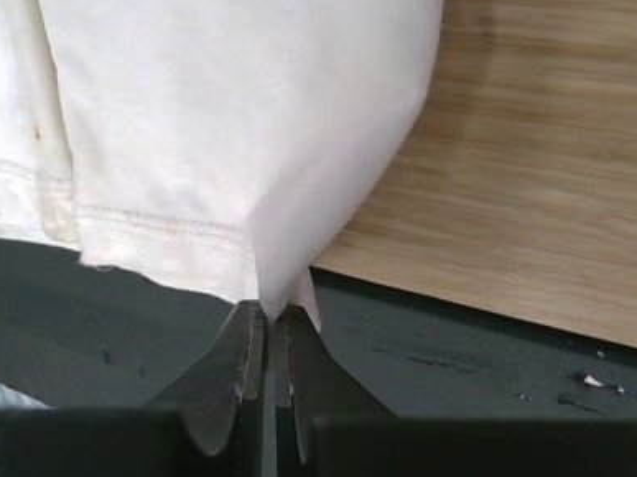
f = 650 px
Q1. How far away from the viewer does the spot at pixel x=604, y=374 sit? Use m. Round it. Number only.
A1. 0.15

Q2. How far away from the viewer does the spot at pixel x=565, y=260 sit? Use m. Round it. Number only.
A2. 0.14

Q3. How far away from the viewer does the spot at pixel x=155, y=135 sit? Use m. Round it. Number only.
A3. 0.17

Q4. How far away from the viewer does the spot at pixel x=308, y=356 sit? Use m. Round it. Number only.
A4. 0.11

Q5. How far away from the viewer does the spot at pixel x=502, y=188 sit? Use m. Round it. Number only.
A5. 0.14

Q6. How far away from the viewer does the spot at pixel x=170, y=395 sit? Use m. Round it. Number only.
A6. 0.09

